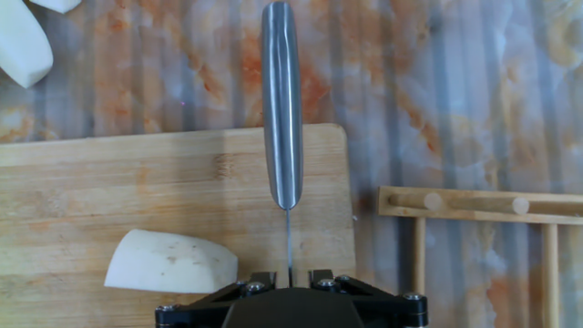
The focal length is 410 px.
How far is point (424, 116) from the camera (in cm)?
32.1
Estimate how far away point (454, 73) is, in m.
0.324
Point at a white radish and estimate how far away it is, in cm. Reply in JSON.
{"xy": [162, 262], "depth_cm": 26.9}
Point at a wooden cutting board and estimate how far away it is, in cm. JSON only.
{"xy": [173, 182], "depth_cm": 30.6}
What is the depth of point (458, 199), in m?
0.300
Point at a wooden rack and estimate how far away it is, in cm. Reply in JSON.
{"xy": [551, 210], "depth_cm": 29.7}
